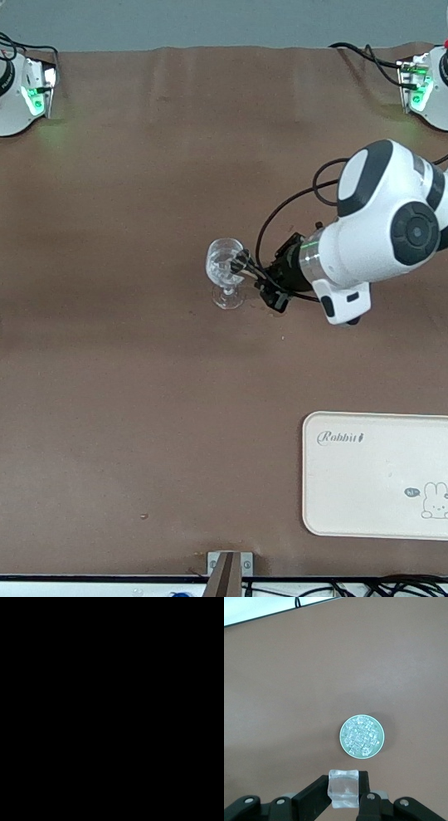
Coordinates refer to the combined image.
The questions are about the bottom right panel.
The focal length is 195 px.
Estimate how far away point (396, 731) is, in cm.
63.0
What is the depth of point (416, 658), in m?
0.615
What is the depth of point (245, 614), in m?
0.636
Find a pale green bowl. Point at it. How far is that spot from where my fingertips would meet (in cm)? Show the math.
Where the fingertips would meet: at (342, 781), depth ≈ 16.4 cm
Pale green bowl: at (343, 732), depth ≈ 59.4 cm
Forward = object depth − fingertip depth = 59.4 − 16.4 = 43.0 cm
Right of the fingertips ≈ -2.7 cm
Down from the fingertips ≈ 0.6 cm
Straight-line distance = √(forward² + right² + down²) = √(43.0² + (-2.7)² + 0.6²) = 43.1 cm
